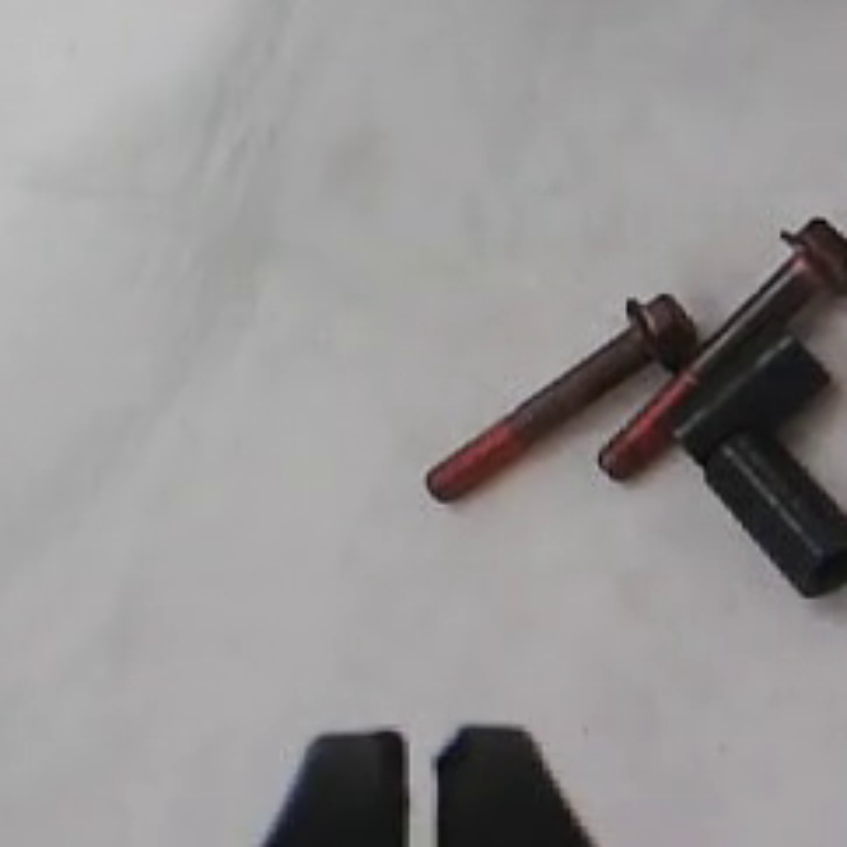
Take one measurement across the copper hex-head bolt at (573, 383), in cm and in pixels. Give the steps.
Actual size ~ 7.2 cm
Edges: (431, 469), (686, 316)
Size in the image = sqrt((686 - 431)**2 + (469 - 316)**2) = 297 px
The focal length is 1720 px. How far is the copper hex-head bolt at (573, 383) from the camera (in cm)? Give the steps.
Distance from the camera = focal length * actual size / size in the image = 1720 * 7.2 / 297 = 41.7 cm
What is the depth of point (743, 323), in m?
0.380
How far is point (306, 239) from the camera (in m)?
0.477
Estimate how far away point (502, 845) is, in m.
0.098
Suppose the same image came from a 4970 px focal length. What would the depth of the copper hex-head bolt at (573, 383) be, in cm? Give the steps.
Distance from the camera = focal length * actual size / size in the image = 4970 * 7.2 / 297 = 120.5 cm
